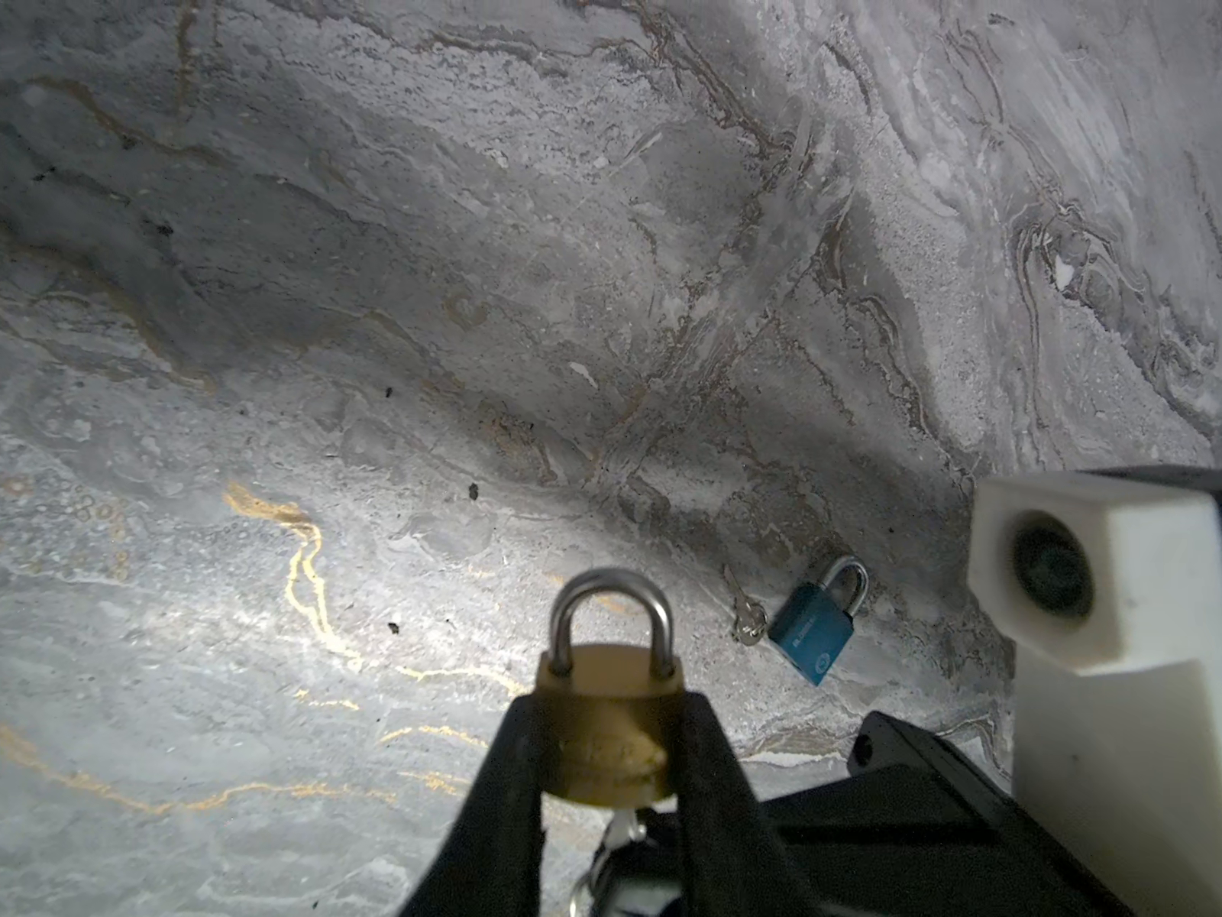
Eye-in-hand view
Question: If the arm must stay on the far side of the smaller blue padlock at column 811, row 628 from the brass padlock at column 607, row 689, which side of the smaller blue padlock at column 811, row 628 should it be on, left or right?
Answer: right

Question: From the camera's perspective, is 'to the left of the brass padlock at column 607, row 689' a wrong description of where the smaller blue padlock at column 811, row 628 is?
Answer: yes

